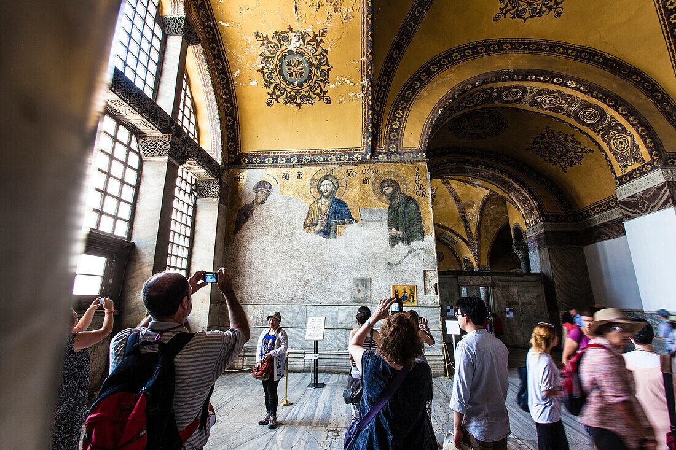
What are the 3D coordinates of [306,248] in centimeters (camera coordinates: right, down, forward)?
(-85, 64, 884)

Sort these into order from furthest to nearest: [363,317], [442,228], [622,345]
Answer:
[442,228] → [363,317] → [622,345]

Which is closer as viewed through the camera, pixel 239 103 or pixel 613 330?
pixel 613 330

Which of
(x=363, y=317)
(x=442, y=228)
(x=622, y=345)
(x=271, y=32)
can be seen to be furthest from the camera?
(x=442, y=228)

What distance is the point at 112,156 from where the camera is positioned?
18.3 ft

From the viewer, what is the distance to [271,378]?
14.7ft

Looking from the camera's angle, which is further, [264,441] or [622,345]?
[264,441]

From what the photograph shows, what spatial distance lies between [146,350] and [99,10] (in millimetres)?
1546

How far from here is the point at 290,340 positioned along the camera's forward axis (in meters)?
8.18

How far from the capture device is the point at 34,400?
9.5 inches

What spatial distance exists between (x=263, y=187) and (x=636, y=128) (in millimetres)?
10172

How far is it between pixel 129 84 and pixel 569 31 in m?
10.5

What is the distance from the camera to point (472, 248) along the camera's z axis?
19125 mm

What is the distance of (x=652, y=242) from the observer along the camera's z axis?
8.32 metres

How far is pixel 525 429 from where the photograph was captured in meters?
4.55

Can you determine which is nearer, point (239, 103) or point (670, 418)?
point (670, 418)

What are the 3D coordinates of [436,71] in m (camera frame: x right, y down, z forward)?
(2.77, -4.32, 9.29)

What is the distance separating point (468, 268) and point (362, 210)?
13.9 meters

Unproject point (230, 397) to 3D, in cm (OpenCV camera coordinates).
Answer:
(-190, 305, 584)

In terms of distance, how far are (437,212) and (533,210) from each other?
5.96 meters

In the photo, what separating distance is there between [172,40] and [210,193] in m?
3.52

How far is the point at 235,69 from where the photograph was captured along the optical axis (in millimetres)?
8930

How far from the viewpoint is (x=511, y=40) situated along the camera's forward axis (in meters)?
9.05
